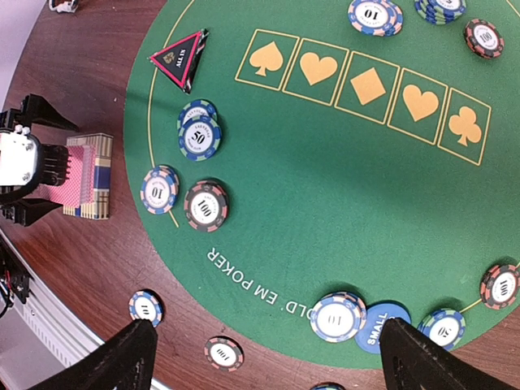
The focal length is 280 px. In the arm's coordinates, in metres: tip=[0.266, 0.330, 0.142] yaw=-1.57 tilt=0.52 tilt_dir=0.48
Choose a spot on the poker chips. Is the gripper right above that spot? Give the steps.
Poker chips: pixel (201, 138)
Where the gripper would land: (309, 267)
Error right in the picture ≈ -0.086 m
Error up in the picture ≈ 0.108 m
Picture right, in the arm's axes = (cos(yaw), sin(yaw)) = (cos(-1.57), sin(-1.57)) = (0.001, -1.000)
Picture up, in the arm's axes = (-sin(yaw), cos(yaw)) = (1.000, 0.001)
Move = error right × picture right + error up × picture up = -0.086 × (0.001, -1.000) + 0.108 × (1.000, 0.001) = (0.108, 0.086) m
New position = tip + move = (0.266, 0.330) + (0.108, 0.086) = (0.374, 0.416) m
Length of the move = √(0.108² + 0.086²) = 0.138 m
Lined up (within 0.02 m)? 0.138 ≥ 0.02, so no
